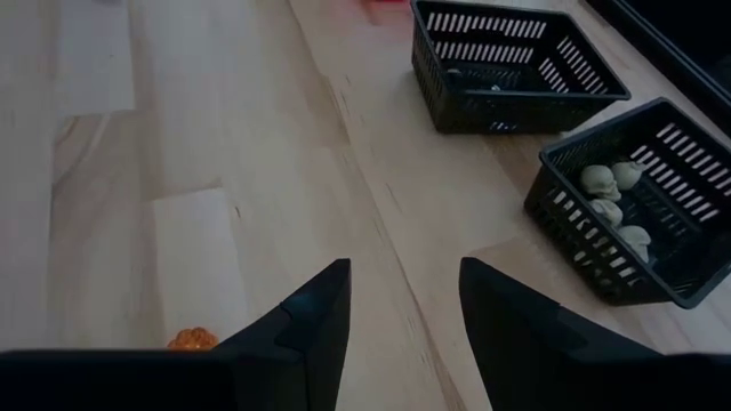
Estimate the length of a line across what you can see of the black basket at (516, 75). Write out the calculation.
True size ~ 15.8 cm
Edge pixels: (414, 66), (608, 66)
Size in the image = 608 - 414 = 194 px
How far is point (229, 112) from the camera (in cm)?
26.8
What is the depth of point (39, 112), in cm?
23.8
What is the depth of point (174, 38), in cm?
29.9
